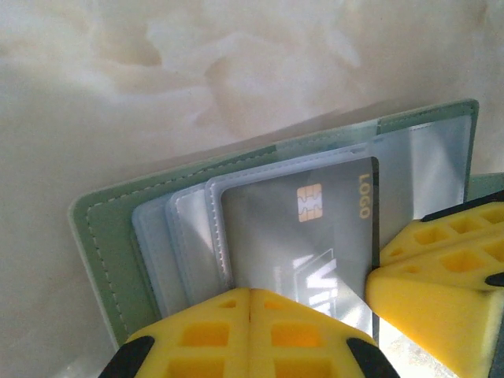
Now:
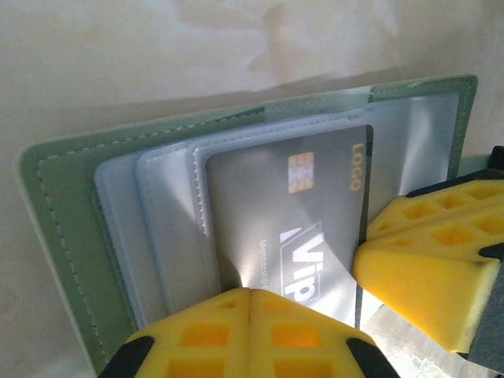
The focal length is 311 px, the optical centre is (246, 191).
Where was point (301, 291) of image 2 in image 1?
hidden
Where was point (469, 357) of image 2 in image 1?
moved
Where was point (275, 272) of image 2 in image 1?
hidden
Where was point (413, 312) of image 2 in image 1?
moved
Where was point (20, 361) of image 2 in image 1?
out of view
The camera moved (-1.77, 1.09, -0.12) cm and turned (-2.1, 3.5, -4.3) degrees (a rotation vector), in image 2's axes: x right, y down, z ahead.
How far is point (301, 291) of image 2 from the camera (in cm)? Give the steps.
In image 1: hidden, so can't triangulate
Depth by eye ≈ 10.4 cm
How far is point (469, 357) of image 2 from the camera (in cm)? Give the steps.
In image 1: it moved, so can't triangulate
Depth by eye ≈ 9.3 cm
